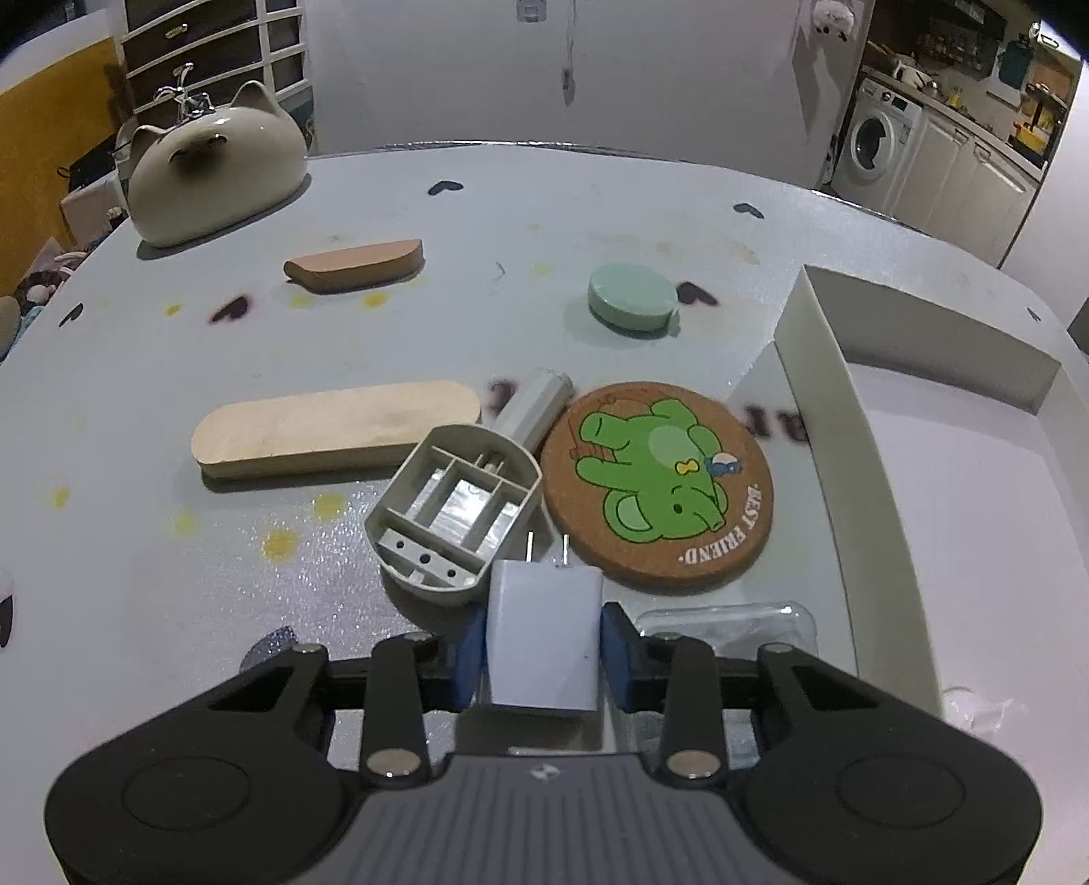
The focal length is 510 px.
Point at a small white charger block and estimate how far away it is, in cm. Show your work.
Position in the image: (542, 637)
Opposite edges: (540, 711), (545, 563)
Size in pixels = sqrt((545 - 540)^2 + (711 - 563)^2) = 148 px
Physical size: about 4.3 cm
Depth = focal length * physical size / size in pixels = 510 * 4.3 / 148 = 14.8 cm
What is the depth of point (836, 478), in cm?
19.2
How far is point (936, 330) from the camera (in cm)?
23.5
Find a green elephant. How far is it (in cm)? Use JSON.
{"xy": [663, 493], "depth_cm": 19.3}
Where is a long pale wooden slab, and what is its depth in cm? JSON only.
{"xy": [361, 425], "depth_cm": 19.5}
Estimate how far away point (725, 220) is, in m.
0.342
